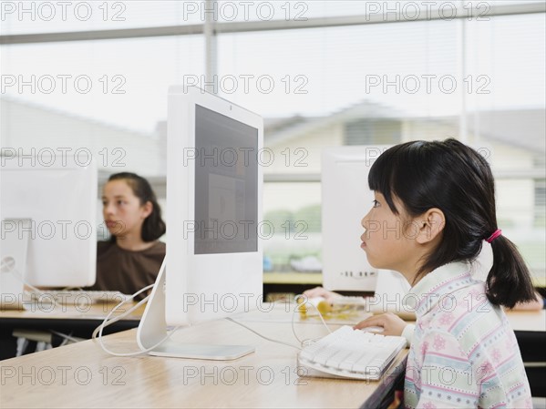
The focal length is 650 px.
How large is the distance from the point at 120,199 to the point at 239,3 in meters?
1.61

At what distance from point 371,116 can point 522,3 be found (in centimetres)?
106

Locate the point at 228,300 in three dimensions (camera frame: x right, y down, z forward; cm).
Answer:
(-9, 19, 132)

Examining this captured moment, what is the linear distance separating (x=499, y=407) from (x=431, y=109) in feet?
9.87

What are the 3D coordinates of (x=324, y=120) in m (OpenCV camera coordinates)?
(0.31, -0.51, 3.94)

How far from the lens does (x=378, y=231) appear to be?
1217 millimetres

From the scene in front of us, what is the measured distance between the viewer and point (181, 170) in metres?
1.16

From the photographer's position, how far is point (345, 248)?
6.22 ft

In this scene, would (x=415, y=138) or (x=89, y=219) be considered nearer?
(x=89, y=219)

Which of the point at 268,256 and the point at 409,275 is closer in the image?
the point at 409,275

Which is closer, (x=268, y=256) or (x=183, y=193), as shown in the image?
(x=183, y=193)

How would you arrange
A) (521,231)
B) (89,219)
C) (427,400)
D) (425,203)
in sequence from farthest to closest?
(521,231)
(89,219)
(425,203)
(427,400)

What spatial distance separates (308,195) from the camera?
156 inches

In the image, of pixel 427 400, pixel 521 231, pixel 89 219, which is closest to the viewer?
pixel 427 400

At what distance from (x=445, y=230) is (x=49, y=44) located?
3.85 metres

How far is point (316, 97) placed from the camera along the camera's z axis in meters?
3.95

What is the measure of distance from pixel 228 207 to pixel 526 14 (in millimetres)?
3044

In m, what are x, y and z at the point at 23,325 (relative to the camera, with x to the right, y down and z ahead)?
(-0.78, 0.38, 2.03)

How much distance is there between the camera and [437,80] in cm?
383

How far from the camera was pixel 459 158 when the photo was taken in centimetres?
113

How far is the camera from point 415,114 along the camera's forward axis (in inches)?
151

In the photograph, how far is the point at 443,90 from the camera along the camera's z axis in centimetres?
384

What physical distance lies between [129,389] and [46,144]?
355 cm
